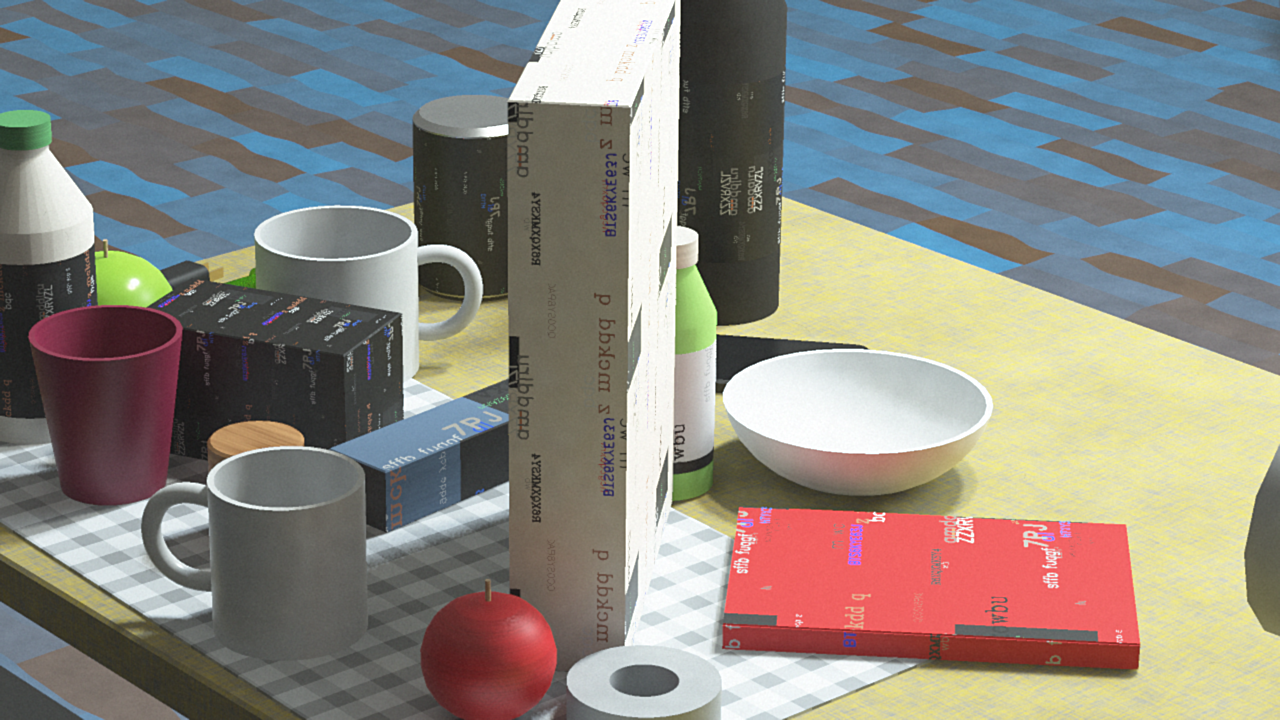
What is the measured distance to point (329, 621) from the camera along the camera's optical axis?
1.556 m

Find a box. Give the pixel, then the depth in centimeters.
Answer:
[281, 365], 172.9 centimeters

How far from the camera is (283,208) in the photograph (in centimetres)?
401.4

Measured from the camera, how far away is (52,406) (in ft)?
5.573

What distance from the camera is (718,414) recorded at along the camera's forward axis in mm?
1842

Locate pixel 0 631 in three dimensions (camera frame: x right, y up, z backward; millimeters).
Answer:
(-571, -243, -2957)

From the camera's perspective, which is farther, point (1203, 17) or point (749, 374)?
point (1203, 17)

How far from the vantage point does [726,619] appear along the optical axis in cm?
157.2

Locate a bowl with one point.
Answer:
(857, 418)

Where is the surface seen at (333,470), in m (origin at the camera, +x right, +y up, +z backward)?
(-0.147, -0.053, -1.590)

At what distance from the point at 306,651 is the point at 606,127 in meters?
0.299

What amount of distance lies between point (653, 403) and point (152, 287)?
1.240ft

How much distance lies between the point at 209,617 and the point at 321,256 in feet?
1.209

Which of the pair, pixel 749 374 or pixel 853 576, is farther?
pixel 749 374

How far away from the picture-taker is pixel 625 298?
1474mm

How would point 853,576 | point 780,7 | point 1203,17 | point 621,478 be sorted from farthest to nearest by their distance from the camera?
1. point 1203,17
2. point 780,7
3. point 853,576
4. point 621,478

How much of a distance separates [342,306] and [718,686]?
0.385 meters

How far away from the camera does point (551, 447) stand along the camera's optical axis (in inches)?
59.28

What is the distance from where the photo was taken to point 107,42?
4654 mm
